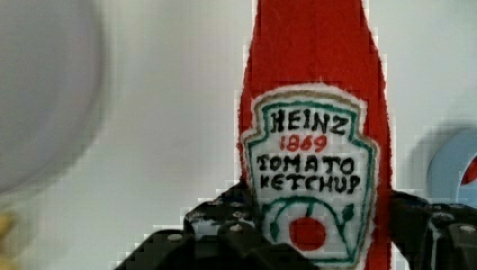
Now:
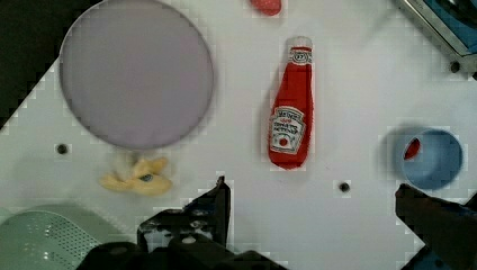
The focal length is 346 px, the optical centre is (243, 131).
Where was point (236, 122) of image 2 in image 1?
hidden
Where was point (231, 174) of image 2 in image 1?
hidden
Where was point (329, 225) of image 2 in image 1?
out of view
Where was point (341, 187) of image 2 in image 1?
out of view
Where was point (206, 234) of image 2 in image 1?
on the gripper
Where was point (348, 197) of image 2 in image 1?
out of view
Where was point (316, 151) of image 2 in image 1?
out of view
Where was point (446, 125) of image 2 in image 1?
out of view
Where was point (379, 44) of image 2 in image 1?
out of view
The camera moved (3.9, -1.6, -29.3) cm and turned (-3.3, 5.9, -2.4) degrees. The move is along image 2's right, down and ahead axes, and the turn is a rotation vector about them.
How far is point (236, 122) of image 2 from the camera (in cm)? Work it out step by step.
In image 1: hidden, so can't triangulate
Depth by eye ≈ 53.3 cm
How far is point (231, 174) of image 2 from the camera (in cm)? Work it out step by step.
In image 1: hidden, so can't triangulate
Depth by eye ≈ 53.0 cm
